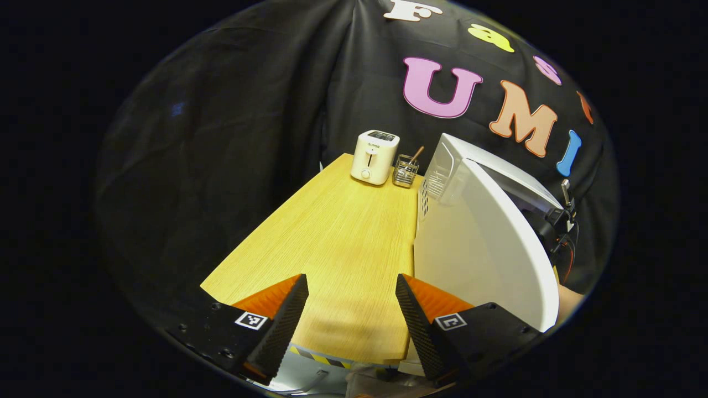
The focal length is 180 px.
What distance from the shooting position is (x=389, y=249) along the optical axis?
35.9cm

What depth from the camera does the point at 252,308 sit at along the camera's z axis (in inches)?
2.92

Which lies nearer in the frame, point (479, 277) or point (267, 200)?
point (479, 277)

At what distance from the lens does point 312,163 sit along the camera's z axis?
2.633 ft

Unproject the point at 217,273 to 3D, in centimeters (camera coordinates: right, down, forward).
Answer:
(-24.5, 14.5, 22.0)

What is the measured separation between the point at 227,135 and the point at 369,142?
39.0cm

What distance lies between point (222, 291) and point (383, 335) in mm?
277

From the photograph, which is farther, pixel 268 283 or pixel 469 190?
pixel 268 283

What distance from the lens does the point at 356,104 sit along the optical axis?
65.2 cm

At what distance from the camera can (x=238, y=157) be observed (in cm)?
37.5

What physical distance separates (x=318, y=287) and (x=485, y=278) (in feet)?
0.803

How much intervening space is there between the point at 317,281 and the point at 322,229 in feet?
0.446

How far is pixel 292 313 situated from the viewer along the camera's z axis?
8.9cm

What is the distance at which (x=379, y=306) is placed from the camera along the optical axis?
0.810ft

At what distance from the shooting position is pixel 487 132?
1.664 ft

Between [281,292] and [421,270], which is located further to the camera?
[421,270]

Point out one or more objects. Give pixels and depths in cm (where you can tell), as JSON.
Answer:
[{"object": "white toaster", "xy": [374, 156], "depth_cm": 50.5}, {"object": "small wire basket", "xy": [405, 170]}, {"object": "white microwave", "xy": [442, 166], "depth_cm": 36.1}, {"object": "wooden table", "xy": [337, 237], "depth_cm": 36.1}]

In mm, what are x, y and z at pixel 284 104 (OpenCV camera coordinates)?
(-219, -348, 444)
